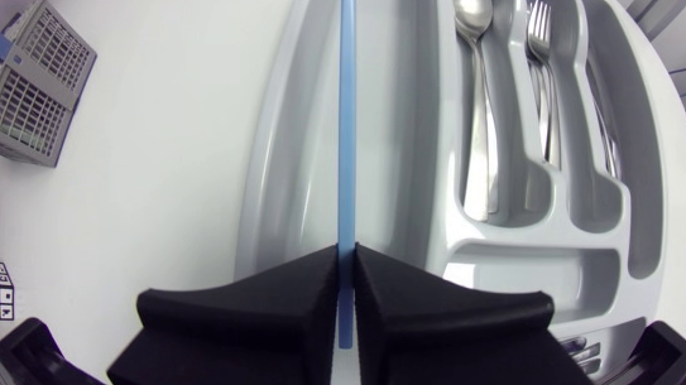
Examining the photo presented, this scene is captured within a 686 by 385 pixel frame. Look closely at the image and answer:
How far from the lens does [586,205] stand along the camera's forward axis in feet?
0.475

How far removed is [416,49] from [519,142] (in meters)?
0.098

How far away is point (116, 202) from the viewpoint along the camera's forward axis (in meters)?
0.175

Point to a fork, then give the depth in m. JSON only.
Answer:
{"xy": [538, 27], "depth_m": 0.176}

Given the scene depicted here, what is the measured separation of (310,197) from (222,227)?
0.059m

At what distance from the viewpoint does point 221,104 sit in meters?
0.186

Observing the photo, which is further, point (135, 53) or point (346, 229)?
point (135, 53)

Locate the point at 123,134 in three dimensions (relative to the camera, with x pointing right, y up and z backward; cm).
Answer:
(-18.6, 4.6, -18.7)

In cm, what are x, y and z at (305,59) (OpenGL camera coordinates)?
(-2.2, 7.6, -15.3)

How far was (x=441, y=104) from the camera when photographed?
0.124 metres

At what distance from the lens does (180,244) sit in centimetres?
16.7

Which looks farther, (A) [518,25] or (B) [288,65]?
(A) [518,25]

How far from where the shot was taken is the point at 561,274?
0.458 ft

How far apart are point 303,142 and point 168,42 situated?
0.590ft

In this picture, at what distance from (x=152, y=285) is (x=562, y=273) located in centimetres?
27.5

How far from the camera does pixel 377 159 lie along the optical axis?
0.562ft

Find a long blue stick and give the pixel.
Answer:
(345, 115)

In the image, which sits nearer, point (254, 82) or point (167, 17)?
point (254, 82)

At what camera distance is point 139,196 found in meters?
0.175

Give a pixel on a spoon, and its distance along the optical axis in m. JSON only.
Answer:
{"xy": [469, 3], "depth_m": 0.174}
